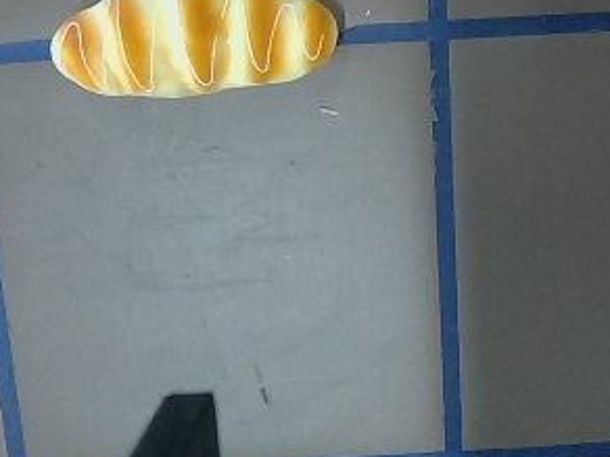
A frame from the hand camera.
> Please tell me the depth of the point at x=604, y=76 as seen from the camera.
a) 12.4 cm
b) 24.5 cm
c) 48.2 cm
c
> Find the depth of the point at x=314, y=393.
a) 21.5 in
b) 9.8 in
a
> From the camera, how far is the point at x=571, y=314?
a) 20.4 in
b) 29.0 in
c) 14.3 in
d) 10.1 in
a
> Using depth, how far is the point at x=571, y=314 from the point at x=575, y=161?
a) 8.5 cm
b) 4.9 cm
a
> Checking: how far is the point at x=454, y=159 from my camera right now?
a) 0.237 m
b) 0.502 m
b
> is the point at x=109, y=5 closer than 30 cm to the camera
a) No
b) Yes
a
